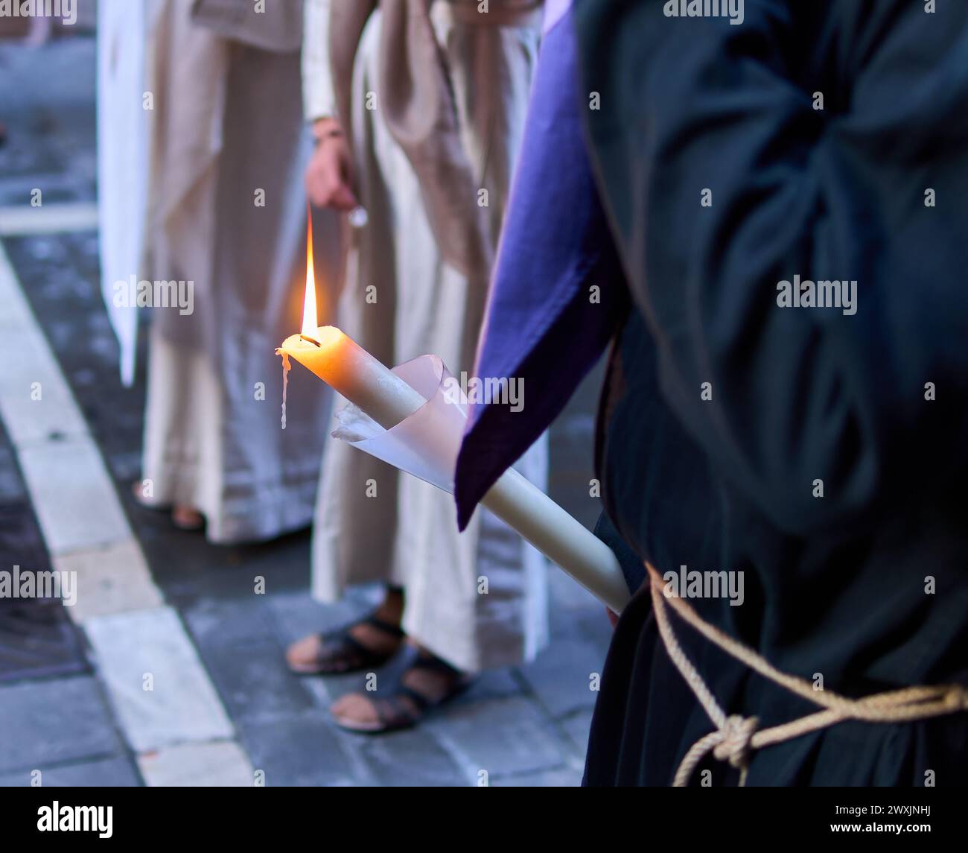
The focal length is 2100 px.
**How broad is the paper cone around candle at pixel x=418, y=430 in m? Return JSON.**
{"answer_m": 0.12}

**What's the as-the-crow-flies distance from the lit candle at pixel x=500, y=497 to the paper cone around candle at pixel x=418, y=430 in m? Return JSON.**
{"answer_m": 0.10}

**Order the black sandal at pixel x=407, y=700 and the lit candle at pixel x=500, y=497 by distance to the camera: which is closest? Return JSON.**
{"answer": "lit candle"}

